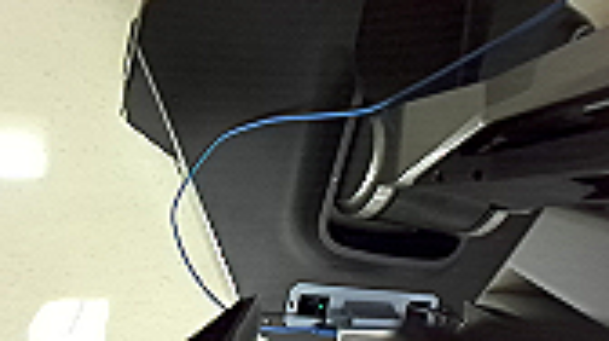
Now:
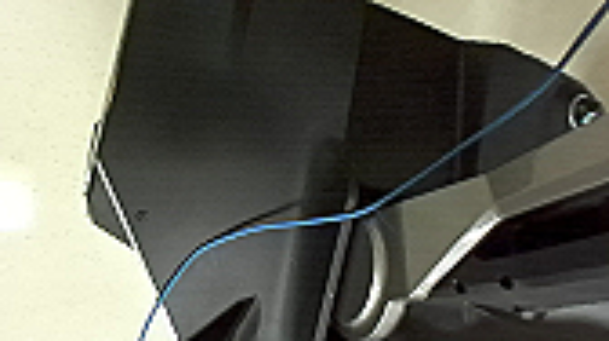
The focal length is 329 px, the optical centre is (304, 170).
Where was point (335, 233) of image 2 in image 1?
[342, 126]
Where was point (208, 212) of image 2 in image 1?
[232, 103]
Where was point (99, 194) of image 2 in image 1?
[139, 81]
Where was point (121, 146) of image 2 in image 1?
[157, 38]
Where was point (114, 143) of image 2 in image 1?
[150, 35]
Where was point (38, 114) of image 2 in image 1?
[66, 34]
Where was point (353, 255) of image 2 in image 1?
[357, 143]
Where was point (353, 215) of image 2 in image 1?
[359, 108]
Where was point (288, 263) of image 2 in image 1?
[300, 153]
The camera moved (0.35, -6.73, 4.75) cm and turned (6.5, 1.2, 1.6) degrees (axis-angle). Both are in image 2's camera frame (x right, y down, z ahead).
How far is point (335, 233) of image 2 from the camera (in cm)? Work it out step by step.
In image 1: (342, 126)
Lens distortion: small
Corrected for the turn = (342, 126) rotated by (-6.5, -1.2, -1.6) degrees = (334, 163)
Parallax in y = 163 - 233 = -70 px
Pixels from centre = 163 - 170 = -7 px
Depth = (focal length × move down - pixels from centre × move ahead) / parallax = (329 × (-6.73) - (-7) × 4.75) / (-70) = (-2214.17 - (-33.25)) / (-70) = -2180.92 / (-70) = 31.2 cm
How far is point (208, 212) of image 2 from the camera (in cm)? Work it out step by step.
In image 1: (232, 103)
Lens distortion: small
Corrected for the turn = (232, 103) rotated by (-6.5, -1.2, -1.6) degrees = (225, 143)
Parallax in y = 143 - 212 = -69 px
Pixels from centre = 143 - 170 = -27 px
Depth = (focal length × move down - pixels from centre × move ahead) / parallax = (329 × (-6.73) - (-27) × 4.75) / (-69) = (-2214.17 - (-128.25)) / (-69) = -2085.92 / (-69) = 30.2 cm
